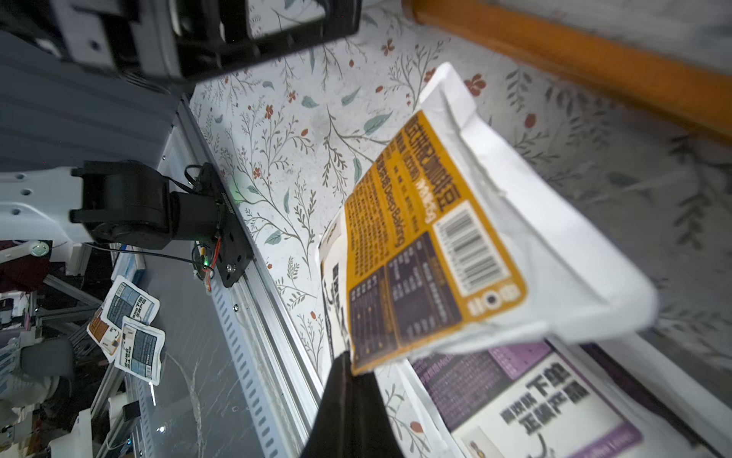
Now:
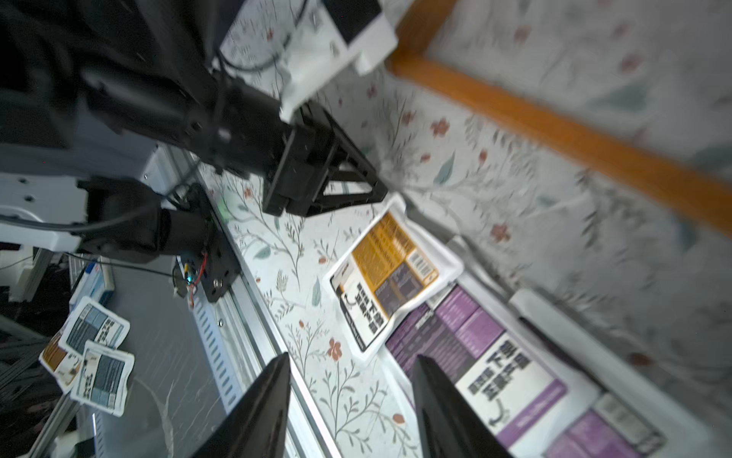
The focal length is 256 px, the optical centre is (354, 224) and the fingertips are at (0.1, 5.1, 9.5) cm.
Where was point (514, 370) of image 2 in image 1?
[564, 402]
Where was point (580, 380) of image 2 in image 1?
[660, 428]
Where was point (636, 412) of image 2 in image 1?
out of view
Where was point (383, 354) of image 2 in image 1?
[400, 360]
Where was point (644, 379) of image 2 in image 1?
out of view
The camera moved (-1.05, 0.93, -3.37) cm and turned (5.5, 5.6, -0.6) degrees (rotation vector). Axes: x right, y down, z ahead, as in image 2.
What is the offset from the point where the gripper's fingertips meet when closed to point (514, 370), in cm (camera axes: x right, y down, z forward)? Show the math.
In image 1: (564, 402)
Lens distortion: small
With the camera's turn undone = (564, 402) rotated by (-5.5, -5.6, 0.6) degrees = (536, 428)
Parallax in y = 428 - 370 = 58 px
Pixels from centre = 428 - 224 = 204 px
Depth = (focal length * move down - pixels from centre * move ahead) / parallax = (256 * 0.93 - 204 * (-3.37)) / 58 = (238.08 - (-687.48)) / 58 = 925.56 / 58 = 16.0 cm
Right of the camera ~ 10.0 cm
Down from the camera ~ 8.5 cm
Offset = (right, down, depth) - fingertips = (10.0, 8.5, 16.0) - (0.1, 5.1, 9.5) = (9.9, 3.4, 6.5) cm
Between the fingers? no
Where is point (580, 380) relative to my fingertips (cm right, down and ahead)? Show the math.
In image 1: (660, 428)
Lens distortion: small
With the camera's turn undone = (660, 428) rotated by (-5.5, -5.6, 0.6) degrees = (624, 449)
Parallax in y = 449 - 380 = 69 px
Pixels from centre = 449 - 224 = 225 px
Depth = (focal length * move down - pixels from centre * move ahead) / parallax = (256 * 0.93 - 225 * (-3.37)) / 69 = (238.08 - (-758.25)) / 69 = 996.33 / 69 = 14.4 cm
Right of the camera ~ 12.7 cm
Down from the camera ~ 8.2 cm
Offset = (right, down, depth) - fingertips = (12.7, 8.2, 14.4) - (0.1, 5.1, 9.5) = (12.6, 3.1, 4.9) cm
Between the fingers? no
